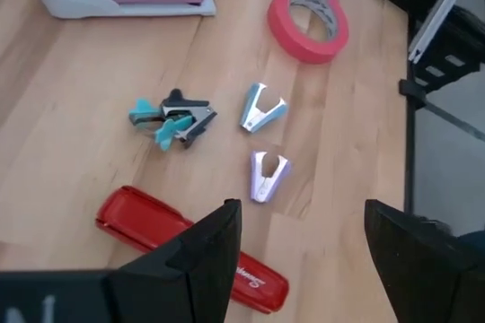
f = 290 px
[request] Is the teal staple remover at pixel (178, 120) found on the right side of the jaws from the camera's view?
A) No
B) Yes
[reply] A
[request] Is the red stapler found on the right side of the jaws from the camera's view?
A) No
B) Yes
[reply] A
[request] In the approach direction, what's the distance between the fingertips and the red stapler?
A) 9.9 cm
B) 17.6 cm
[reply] A
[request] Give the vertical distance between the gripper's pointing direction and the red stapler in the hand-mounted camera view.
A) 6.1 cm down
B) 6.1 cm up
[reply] A
